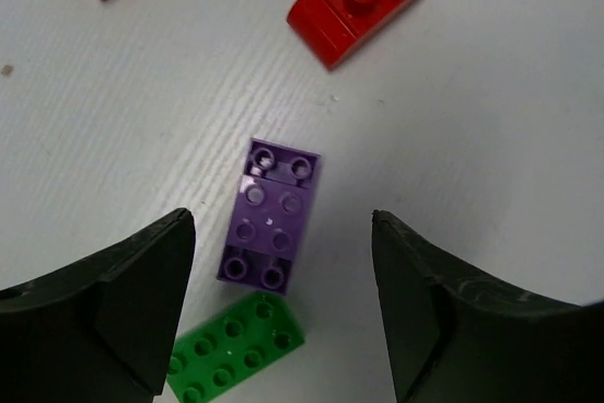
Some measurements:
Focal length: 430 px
Operator: What lateral correction lines the TCP up with the small green brick located at column 255, row 332? Reply in plain English.
Robot: Laterally, the small green brick located at column 255, row 332 lies away from the gripper tips by 1.3 centimeters left.
